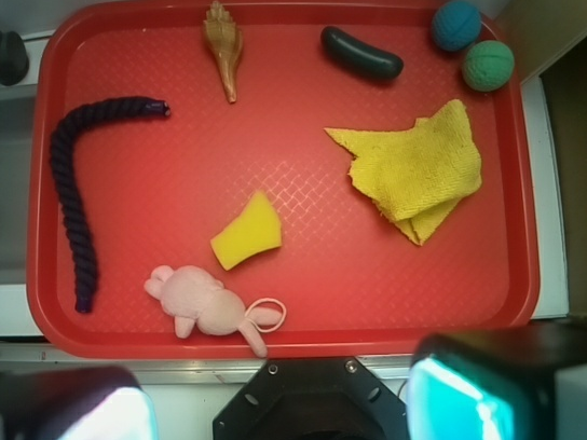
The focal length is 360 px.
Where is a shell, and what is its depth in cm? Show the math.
Location: (223, 46)
Edges: (213, 56), (242, 45)
Span in the image = √((242 − 213)² + (56 − 45)²) = 31 px
Physical span ≈ 2.5 cm
Depth = focal length × physical span ÷ span in the image = 360 × 2.5 ÷ 31 = 29.0 cm
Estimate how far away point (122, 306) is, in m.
0.285
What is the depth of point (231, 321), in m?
0.270
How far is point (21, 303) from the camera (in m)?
0.287
